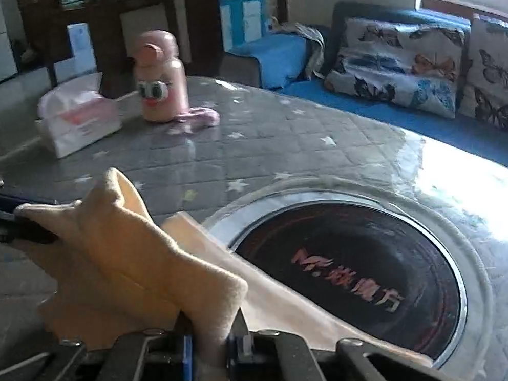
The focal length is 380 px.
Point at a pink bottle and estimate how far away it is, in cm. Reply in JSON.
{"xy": [159, 68], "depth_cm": 57.8}
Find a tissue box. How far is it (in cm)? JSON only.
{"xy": [76, 117], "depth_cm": 56.9}
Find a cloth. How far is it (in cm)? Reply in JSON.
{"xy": [125, 278], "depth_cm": 16.3}
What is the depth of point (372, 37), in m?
1.539
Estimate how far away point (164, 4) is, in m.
2.558
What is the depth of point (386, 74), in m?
1.452
